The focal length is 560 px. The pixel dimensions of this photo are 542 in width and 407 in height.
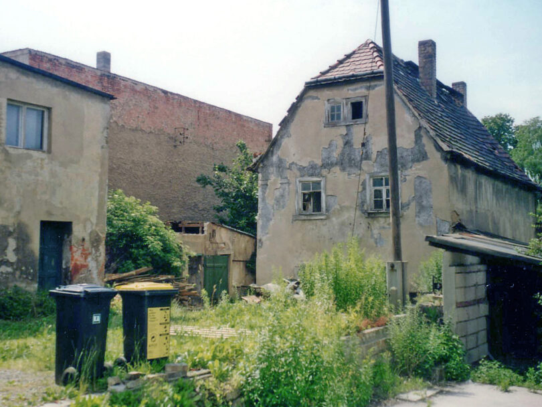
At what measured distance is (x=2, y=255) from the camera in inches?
494

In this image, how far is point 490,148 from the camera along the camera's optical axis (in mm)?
21219

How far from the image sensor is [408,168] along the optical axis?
1647 cm

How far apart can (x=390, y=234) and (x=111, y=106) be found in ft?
42.1

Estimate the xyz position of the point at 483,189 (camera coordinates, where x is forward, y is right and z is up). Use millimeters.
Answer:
(18016, 6875, 466)

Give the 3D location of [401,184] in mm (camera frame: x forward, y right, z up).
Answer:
(16562, 3872, 567)

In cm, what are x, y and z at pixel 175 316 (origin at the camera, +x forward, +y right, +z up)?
(1179, -202, -239)

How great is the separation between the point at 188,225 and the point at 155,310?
45.5ft

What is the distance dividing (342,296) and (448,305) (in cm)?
245

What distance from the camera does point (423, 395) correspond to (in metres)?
9.08

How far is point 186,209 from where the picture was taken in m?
26.8

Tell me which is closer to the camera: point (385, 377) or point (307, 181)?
point (385, 377)

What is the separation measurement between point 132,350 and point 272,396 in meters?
1.85

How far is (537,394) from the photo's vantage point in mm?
9461

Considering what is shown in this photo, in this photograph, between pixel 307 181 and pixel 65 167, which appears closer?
pixel 65 167

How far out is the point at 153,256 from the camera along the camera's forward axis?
17.2m

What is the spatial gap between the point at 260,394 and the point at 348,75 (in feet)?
40.8

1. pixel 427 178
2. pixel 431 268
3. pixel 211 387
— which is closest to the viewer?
pixel 211 387

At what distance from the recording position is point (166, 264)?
685 inches

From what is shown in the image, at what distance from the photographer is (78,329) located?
6305 millimetres

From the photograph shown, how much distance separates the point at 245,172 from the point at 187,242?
5.58 metres

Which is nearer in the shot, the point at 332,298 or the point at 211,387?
the point at 211,387

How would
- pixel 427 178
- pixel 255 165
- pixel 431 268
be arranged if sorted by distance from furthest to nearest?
pixel 255 165, pixel 427 178, pixel 431 268
